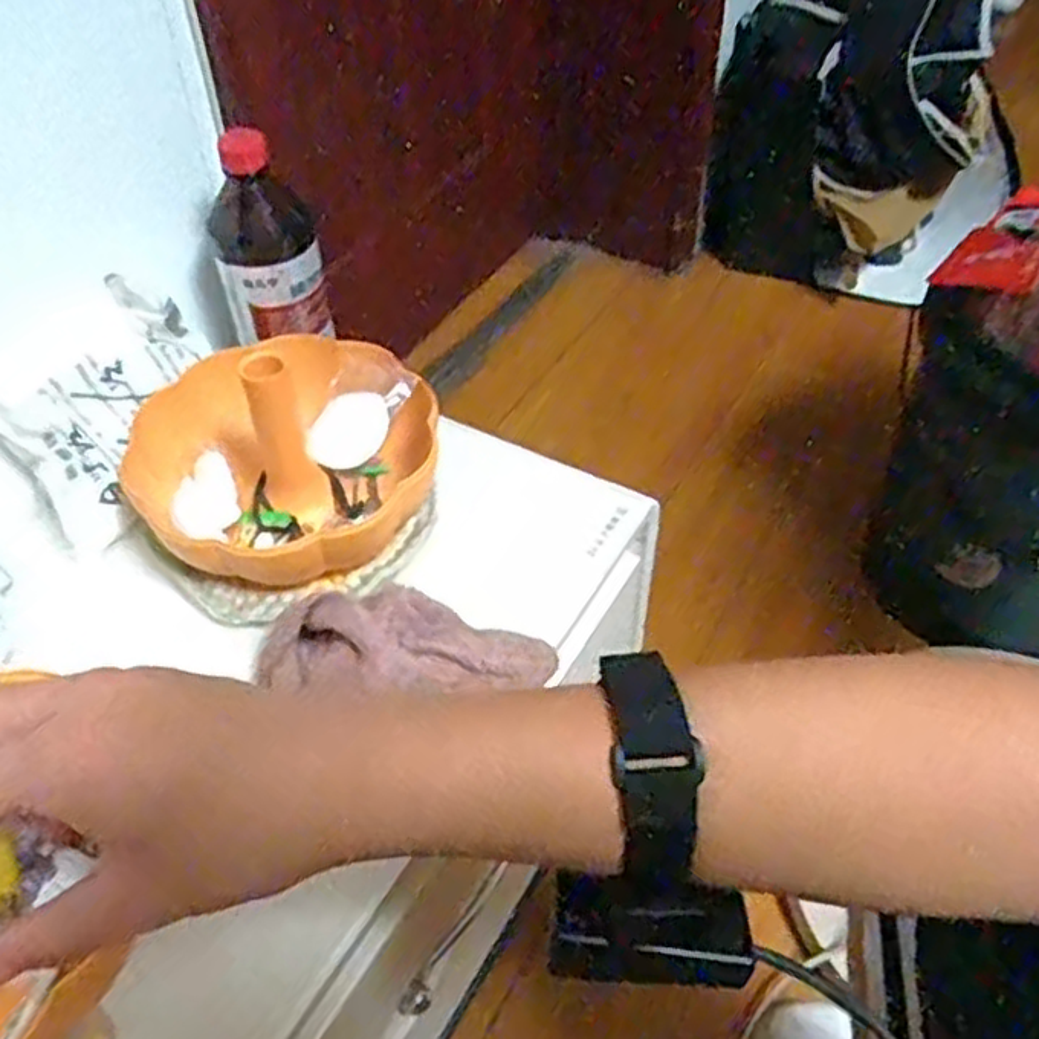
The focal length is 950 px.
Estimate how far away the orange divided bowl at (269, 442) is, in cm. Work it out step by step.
Opposite edges: (120, 462), (436, 462)
True size ≈ 19.0 cm
Size in the image = 436 - 120 = 316 px
Distance from the camera = focal length × true size / size in the image = 950 × 19.0 / 316 = 57.1 cm
